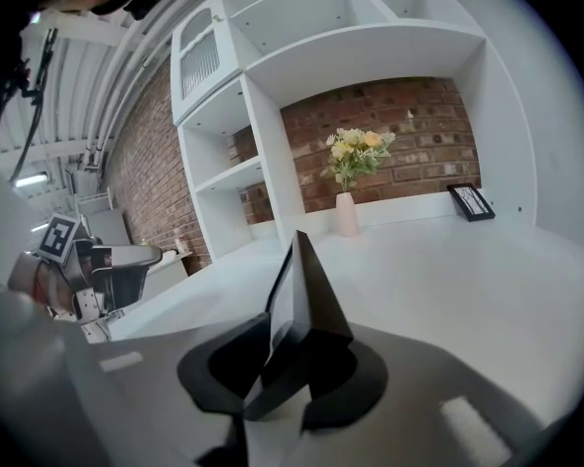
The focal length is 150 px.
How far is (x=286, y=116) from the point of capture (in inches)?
21.14

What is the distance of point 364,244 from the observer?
1.136 ft

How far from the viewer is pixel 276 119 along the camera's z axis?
0.413m

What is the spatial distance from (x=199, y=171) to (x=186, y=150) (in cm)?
8.1

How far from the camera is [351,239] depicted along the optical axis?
39.6 centimetres

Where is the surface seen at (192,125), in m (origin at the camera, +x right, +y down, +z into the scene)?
(-0.325, -0.369, 0.378)

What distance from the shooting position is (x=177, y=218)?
92.9 centimetres

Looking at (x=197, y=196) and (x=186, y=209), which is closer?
(x=197, y=196)

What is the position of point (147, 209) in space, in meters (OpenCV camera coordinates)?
(-1.390, -0.245, 1.069)

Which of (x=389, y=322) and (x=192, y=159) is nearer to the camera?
(x=389, y=322)

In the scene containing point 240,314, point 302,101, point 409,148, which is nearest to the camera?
point 240,314

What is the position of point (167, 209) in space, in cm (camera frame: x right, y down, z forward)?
(-98.2, -19.7, 95.1)

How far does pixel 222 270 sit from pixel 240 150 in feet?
1.869

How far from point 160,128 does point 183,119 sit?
903 millimetres

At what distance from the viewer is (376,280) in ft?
0.694

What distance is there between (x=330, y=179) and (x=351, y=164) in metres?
0.210

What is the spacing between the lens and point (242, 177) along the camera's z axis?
1.367 feet

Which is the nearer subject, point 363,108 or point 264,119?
point 264,119

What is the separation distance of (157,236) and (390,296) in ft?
5.569

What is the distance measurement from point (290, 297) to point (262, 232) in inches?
17.48

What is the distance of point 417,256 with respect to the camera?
9.23 inches

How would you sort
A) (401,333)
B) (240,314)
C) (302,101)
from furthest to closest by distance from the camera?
(302,101) > (240,314) > (401,333)

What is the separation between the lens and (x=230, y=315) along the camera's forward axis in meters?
0.200
